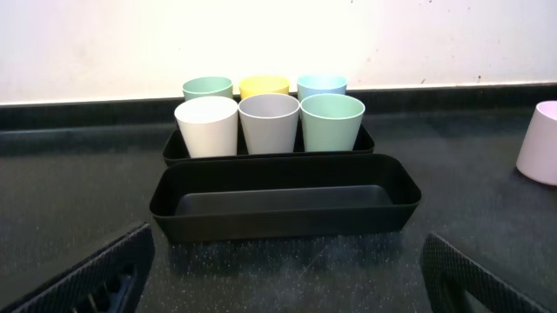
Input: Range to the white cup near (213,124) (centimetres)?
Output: Depth: 34.1 centimetres.
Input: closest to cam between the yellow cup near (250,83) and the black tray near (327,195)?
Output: the black tray
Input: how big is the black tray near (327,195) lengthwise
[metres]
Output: Maybe 0.284 metres.
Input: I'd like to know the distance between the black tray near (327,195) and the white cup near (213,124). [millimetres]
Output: Best guess: 167 millimetres.
